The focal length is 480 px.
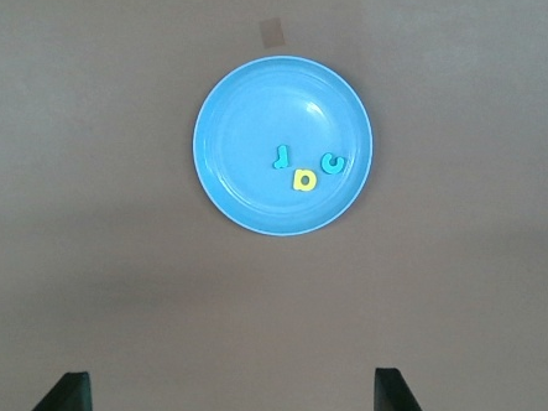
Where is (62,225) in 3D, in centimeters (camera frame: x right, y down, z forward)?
(-25.5, 2.5, 57.3)

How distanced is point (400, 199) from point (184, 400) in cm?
36.8

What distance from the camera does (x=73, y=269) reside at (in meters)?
0.582

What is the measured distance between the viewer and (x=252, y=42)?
0.530 metres

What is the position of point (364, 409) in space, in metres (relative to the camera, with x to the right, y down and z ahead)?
(0.114, 0.257, 0.609)

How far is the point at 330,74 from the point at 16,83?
359mm

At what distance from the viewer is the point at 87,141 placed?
554mm

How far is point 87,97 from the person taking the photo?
544mm

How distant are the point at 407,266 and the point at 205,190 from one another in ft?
0.835

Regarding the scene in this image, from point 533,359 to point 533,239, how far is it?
0.153 meters

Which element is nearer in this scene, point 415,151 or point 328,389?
point 415,151

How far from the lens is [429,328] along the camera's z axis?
588 millimetres

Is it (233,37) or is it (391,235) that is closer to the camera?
(233,37)

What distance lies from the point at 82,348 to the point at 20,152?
0.253 meters

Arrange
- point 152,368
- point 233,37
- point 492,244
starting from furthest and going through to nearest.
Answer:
1. point 152,368
2. point 492,244
3. point 233,37

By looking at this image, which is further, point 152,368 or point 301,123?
point 152,368

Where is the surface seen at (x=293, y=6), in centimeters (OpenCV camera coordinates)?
(2.1, -21.8, 52.2)

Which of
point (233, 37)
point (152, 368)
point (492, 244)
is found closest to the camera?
point (233, 37)

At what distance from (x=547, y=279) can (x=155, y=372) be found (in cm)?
49.3

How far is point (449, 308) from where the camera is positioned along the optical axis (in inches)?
22.95

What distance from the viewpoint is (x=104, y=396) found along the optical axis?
612mm

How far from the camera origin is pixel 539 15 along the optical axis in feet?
1.706

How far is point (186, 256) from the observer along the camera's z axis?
0.576 m
